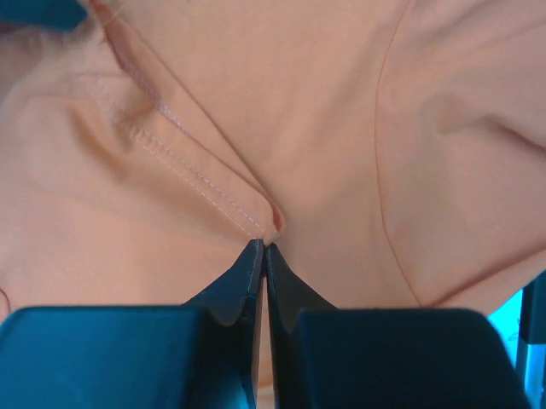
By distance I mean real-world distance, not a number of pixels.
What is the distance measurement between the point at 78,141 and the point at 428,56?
17.5cm

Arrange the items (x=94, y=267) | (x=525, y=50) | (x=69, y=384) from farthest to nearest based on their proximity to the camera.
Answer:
(x=94, y=267), (x=525, y=50), (x=69, y=384)

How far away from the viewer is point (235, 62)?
0.160 metres

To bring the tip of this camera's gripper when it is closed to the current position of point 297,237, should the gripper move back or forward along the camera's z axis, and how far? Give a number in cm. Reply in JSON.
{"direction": "forward", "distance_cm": 3.3}

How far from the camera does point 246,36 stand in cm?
15.6

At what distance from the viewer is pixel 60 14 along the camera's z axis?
0.411ft

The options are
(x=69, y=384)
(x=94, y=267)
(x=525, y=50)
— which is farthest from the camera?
(x=94, y=267)

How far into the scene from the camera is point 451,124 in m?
0.160

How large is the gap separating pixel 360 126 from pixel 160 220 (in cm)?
11.5

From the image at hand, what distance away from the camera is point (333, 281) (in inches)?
7.39

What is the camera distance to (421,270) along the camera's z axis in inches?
7.15

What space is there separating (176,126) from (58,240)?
10.1cm

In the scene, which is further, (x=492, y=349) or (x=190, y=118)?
(x=190, y=118)

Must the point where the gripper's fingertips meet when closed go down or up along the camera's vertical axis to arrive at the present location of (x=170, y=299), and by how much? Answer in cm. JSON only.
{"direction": "down", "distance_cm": 3.6}

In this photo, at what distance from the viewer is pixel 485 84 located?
0.503 feet

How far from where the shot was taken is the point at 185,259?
0.188m

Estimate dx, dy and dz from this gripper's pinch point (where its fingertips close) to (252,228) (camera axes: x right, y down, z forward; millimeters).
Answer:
(-6, -7, 25)

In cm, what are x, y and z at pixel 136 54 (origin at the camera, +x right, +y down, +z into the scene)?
(-6.3, -7.4, 16.0)

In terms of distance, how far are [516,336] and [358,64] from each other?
175mm

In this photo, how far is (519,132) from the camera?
15.8 centimetres

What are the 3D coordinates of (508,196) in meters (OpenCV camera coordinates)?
(0.122, -0.006, 0.167)

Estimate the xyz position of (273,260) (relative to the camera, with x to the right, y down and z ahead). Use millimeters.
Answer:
(2, 18, 116)

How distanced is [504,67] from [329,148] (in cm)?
8.6

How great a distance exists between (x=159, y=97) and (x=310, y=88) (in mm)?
74

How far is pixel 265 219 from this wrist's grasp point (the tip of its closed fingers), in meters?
0.027

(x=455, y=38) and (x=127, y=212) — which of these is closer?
(x=455, y=38)

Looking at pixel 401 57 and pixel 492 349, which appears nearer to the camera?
pixel 492 349
